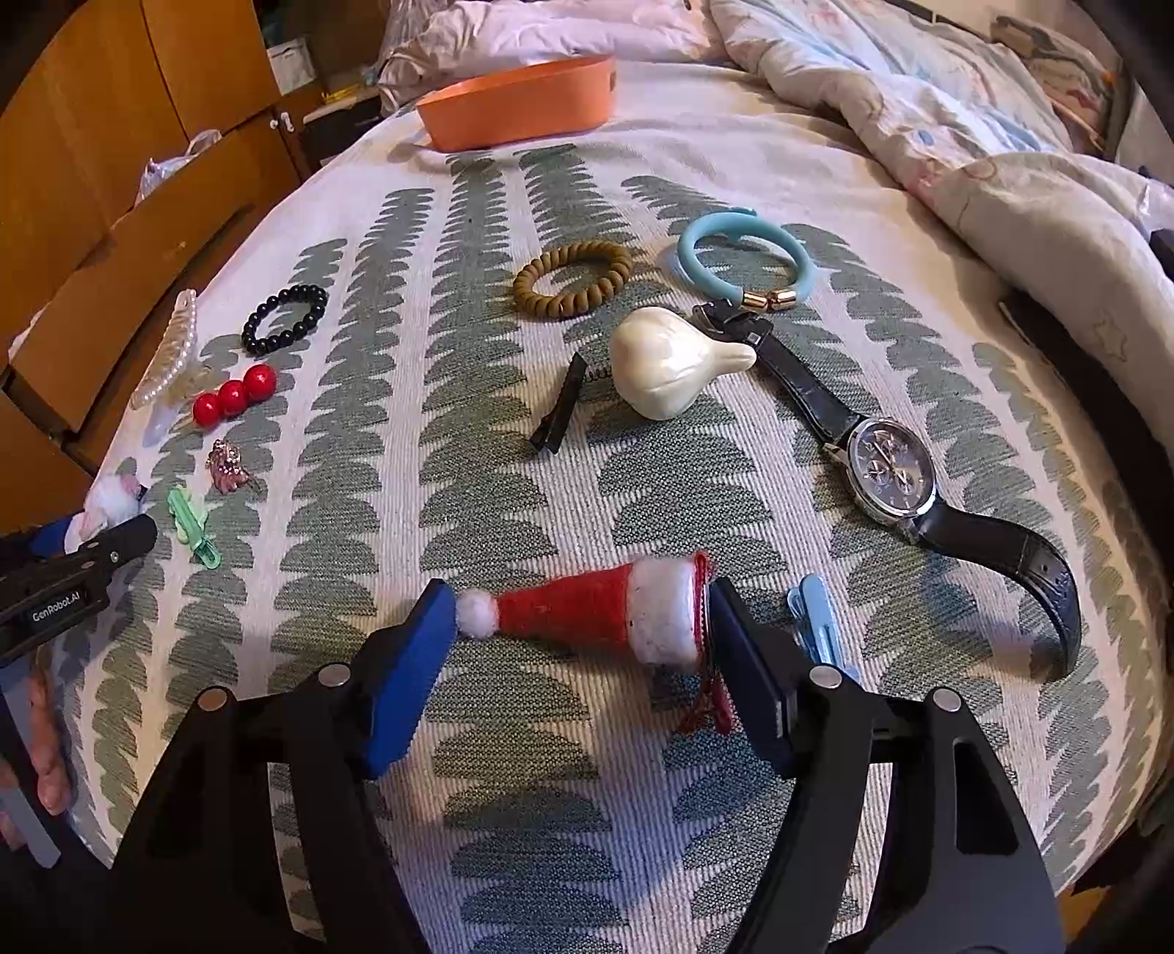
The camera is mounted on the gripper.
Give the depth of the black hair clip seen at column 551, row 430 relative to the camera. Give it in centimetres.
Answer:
approximately 14.3 centimeters
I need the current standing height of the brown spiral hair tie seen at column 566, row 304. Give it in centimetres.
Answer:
approximately 1.8 centimeters
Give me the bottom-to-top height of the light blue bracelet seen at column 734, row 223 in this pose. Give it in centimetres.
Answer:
approximately 2.6 centimeters
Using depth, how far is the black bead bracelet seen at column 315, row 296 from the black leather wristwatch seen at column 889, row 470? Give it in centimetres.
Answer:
approximately 31.5 centimeters
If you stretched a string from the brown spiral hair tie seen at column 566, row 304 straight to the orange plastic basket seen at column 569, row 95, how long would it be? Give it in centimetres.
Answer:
approximately 29.2 centimeters
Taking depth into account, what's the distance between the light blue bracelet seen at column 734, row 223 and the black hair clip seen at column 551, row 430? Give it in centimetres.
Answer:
approximately 13.3 centimeters
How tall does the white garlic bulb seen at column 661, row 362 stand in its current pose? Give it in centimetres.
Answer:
approximately 4.2 centimeters
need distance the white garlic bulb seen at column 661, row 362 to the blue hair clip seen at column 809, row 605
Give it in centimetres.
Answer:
approximately 7.5 centimeters
